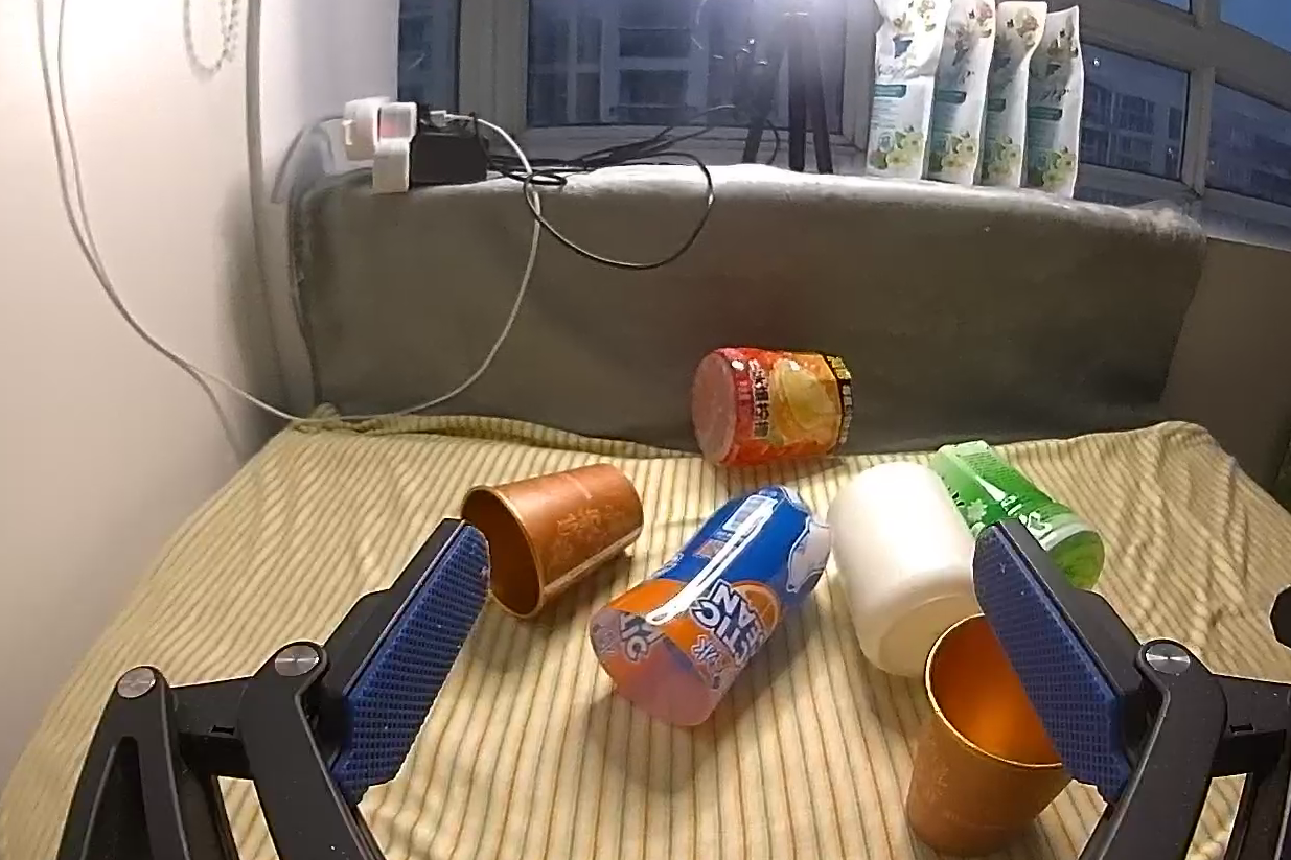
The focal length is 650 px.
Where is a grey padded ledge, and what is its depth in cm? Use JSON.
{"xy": [744, 279], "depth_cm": 48.4}
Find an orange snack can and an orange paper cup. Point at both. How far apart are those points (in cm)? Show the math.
Orange snack can: pixel (776, 410), depth ≈ 42.4 cm
Orange paper cup: pixel (974, 749), depth ≈ 15.0 cm
Offset across the image ≈ 8.5 cm
Depth offset = 42.4 − 15.0 = 27.4 cm
Straight-line distance = √(offset across the image² + depth offset²) = √(8.5² + 27.4²) = 28.7 cm
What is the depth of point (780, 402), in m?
0.42
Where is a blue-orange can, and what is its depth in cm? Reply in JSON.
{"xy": [713, 613], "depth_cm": 24.4}
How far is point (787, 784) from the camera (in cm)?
21.6
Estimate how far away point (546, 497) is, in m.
0.30
